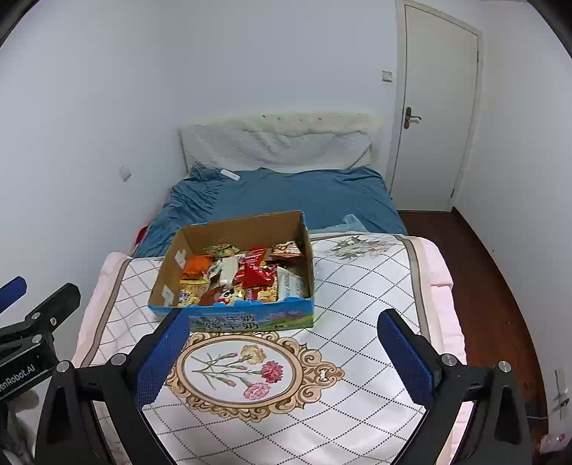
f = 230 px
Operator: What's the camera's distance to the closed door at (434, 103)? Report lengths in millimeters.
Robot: Approx. 1336 mm
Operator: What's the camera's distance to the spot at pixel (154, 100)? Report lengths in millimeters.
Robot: Approx. 1162 mm
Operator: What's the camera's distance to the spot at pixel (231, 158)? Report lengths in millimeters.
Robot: Approx. 1659 mm
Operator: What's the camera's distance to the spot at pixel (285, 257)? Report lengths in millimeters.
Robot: Approx. 546 mm
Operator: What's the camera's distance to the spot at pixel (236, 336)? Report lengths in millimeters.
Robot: Approx. 447 mm
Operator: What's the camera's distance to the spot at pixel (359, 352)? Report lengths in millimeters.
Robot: Approx. 366 mm
